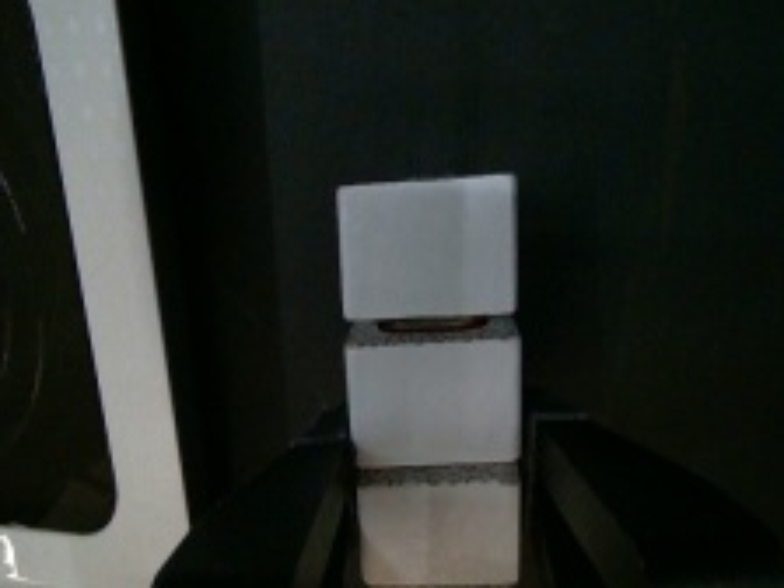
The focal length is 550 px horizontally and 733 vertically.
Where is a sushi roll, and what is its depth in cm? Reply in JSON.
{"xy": [432, 257], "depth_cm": 10.9}
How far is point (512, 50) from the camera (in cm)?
13.5
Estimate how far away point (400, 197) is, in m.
0.107
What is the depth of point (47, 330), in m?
0.145
